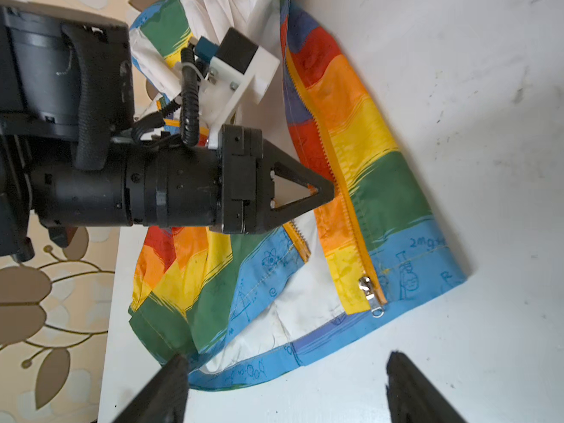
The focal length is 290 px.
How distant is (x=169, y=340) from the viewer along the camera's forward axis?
38.3 cm

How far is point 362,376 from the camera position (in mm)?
221

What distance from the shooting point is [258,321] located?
292 mm

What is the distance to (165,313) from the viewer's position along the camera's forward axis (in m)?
0.403

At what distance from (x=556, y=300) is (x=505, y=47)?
0.149 meters

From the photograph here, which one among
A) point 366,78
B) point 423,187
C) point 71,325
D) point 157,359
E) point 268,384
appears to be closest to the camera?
point 423,187

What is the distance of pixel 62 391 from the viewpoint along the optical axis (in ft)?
2.195

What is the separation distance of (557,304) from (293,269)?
0.180 m

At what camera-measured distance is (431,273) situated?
7.26 inches

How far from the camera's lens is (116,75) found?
0.169 m

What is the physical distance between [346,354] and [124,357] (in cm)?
52.9

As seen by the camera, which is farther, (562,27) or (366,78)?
(366,78)

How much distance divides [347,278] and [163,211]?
0.148m

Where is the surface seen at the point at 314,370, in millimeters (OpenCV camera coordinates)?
(28, 130, 253)

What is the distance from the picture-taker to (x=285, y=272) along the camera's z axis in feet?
0.894

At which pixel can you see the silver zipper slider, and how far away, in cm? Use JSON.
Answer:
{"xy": [370, 295], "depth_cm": 21.8}

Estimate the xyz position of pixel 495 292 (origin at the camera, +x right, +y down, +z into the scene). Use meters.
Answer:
(0.127, 0.045, 0.169)

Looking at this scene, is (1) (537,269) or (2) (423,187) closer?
(1) (537,269)
